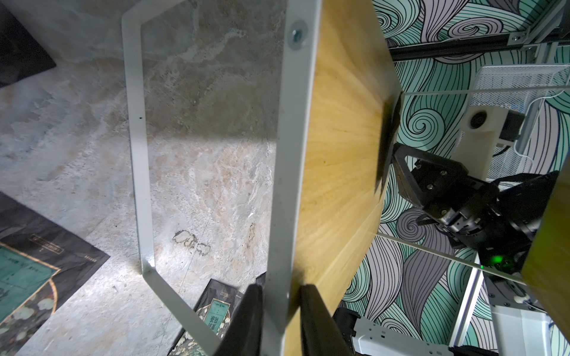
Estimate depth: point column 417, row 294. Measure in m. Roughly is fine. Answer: around 0.72 meters
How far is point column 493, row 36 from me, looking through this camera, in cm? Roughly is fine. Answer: around 55 centimeters
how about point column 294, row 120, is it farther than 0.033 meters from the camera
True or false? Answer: true
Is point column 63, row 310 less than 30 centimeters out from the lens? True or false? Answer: true
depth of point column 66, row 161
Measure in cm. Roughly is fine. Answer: around 14 centimeters
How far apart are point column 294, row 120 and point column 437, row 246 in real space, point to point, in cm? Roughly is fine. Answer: around 84 centimeters
